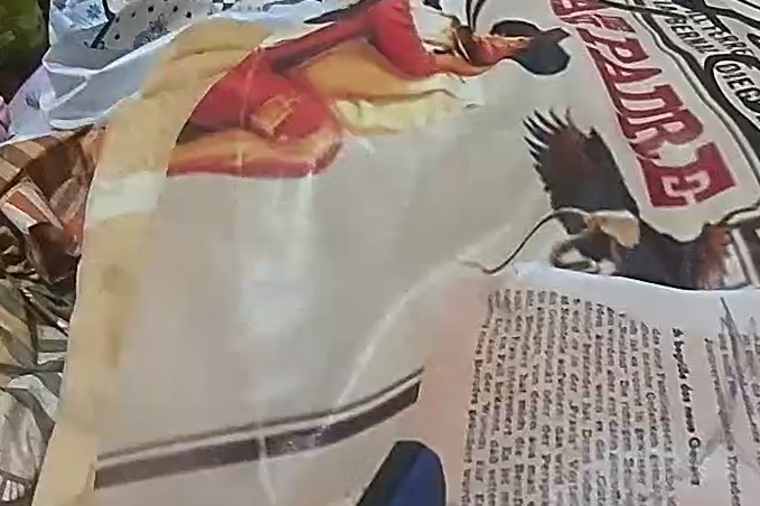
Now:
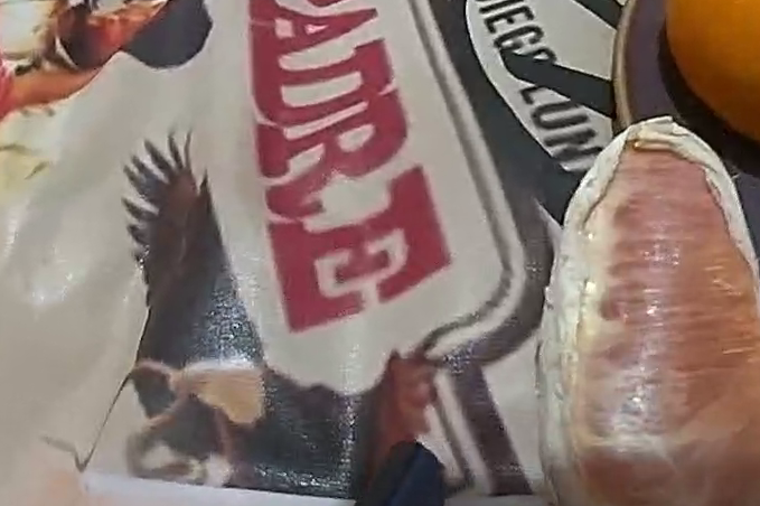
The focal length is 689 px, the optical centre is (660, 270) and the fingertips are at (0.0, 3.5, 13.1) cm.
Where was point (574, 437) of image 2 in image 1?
out of view
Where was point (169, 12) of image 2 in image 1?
[536, 45]
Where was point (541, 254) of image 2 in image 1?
out of view
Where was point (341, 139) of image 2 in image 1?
[665, 126]
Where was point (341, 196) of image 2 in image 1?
[669, 152]
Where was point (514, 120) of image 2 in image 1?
[756, 129]
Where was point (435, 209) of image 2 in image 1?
[724, 162]
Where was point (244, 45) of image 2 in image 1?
[594, 72]
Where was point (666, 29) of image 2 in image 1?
out of view
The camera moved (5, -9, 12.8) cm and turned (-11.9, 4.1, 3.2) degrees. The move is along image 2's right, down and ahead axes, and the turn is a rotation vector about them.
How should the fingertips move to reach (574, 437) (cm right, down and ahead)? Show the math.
Same point in image 1: out of view, so can't triangulate
Estimated depth ≈ 10.4 cm
Right of the camera = (x - centre x) × depth / focal length = (574 - 660) × 10.4 / 689 = -1.3 cm
Down from the camera = (y - centre y) × depth / focal length = (437 - 270) × 10.4 / 689 = 2.5 cm
Offset = (right, down, depth) - fingertips = (-1.3, 2.5, 10.4) - (0.0, 3.5, 13.1) = (-1.3, -1.0, -2.7) cm
Between the fingers? maybe
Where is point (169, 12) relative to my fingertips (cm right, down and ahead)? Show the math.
Same point in image 1: (536, 45)
Lens distortion: too large to triangulate
Estimated depth ≈ 14.8 cm
Right of the camera ≈ -13.9 cm
Down from the camera ≈ -7.3 cm
Offset = (right, down, depth) - fingertips = (-13.9, -7.3, 14.8) - (0.0, 3.5, 13.1) = (-13.9, -10.8, 1.7) cm
Between the fingers? no
